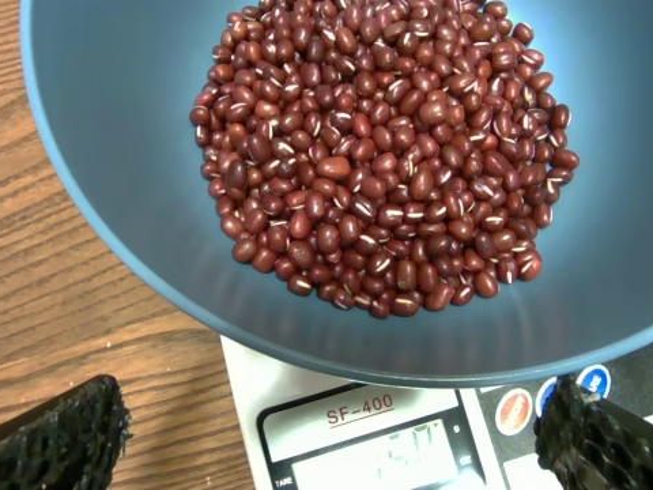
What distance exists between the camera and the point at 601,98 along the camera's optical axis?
0.138 meters

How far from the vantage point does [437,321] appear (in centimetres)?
11.4

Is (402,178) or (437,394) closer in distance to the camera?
(402,178)

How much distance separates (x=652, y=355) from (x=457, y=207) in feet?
0.308

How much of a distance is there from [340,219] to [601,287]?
0.065 metres

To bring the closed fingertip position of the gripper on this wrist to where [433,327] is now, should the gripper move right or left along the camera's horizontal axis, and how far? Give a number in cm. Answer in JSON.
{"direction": "right", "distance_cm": 2.4}

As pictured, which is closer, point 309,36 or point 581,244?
point 581,244

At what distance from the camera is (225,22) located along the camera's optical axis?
0.151m

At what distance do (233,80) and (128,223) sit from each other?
77 mm

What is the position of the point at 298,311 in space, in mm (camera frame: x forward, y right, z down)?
(114, -7, 17)

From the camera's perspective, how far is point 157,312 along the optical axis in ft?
0.587

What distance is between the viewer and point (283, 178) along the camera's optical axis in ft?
0.421

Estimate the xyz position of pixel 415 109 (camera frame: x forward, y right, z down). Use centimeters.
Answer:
(13.0, 2.6, -4.0)

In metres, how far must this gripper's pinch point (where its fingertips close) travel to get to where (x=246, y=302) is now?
0.029

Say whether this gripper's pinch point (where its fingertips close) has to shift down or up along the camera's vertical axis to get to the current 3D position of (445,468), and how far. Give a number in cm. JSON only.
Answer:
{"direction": "down", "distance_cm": 4.0}

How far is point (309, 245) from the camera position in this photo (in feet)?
0.408

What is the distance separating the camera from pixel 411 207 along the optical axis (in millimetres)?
123

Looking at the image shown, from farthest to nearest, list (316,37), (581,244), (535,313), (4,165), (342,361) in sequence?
(4,165) → (316,37) → (581,244) → (535,313) → (342,361)

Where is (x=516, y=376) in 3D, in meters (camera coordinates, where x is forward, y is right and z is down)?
(0.070, 0.031, 0.021)

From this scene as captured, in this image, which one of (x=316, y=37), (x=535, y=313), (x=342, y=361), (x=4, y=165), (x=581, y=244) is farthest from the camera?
(x=4, y=165)

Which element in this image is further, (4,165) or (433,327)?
(4,165)

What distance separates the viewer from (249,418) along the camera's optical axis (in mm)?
147

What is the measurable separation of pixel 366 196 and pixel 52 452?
0.291 ft

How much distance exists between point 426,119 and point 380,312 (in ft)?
0.188

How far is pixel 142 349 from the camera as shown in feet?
0.576

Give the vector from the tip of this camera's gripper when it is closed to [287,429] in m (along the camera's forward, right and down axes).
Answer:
(0.051, -0.015, 0.027)

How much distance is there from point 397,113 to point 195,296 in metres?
0.084
